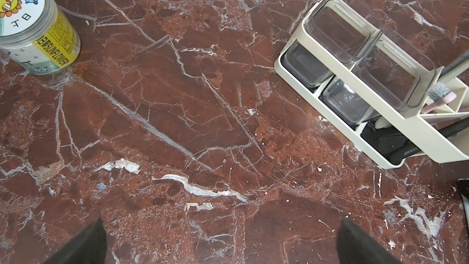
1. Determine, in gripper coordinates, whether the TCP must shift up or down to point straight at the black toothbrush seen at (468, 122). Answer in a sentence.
In the gripper's frame, the vertical direction toward the black toothbrush seen at (468, 122) is down.
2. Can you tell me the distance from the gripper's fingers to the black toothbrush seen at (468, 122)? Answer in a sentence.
The black toothbrush seen at (468, 122) lies roughly 33.0 centimeters from the fingertips.
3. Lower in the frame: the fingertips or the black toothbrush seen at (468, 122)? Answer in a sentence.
The fingertips are lower in the frame.
